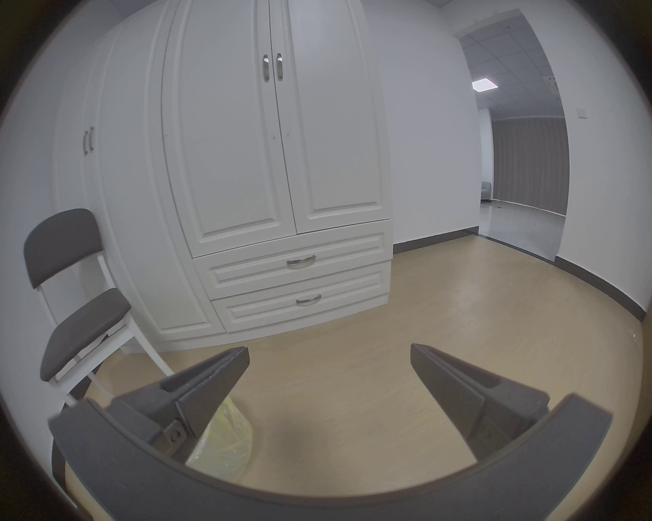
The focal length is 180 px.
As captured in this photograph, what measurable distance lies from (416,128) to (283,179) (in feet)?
4.189

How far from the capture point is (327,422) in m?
0.410

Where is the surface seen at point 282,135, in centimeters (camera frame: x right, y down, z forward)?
(-14.3, -40.8, 48.8)

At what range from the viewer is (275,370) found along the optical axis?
601mm

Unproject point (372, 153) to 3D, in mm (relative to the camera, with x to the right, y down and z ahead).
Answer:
(172, -400, 582)

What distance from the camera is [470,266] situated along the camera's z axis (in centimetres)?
110.2

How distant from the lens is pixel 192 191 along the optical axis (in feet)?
1.546

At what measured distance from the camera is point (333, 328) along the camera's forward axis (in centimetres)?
78.7

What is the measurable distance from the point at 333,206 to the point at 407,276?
777mm

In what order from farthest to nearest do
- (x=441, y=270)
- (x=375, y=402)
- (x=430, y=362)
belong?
1. (x=441, y=270)
2. (x=375, y=402)
3. (x=430, y=362)

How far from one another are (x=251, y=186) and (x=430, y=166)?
1442 millimetres

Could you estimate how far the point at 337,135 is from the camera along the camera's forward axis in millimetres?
531

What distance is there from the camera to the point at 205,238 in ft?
1.770

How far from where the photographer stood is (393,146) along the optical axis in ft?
3.630

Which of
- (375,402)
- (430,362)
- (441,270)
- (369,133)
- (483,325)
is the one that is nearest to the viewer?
(430,362)

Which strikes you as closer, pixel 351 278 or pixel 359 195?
pixel 359 195

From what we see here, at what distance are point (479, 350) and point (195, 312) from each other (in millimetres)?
1178

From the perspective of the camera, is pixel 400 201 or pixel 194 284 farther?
pixel 400 201

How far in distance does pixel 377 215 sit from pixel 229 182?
556 millimetres

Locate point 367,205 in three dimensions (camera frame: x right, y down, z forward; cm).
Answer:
(16.1, -21.5, 65.6)

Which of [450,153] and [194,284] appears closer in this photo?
[194,284]

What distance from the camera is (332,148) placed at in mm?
544

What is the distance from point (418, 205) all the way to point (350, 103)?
1.109 meters
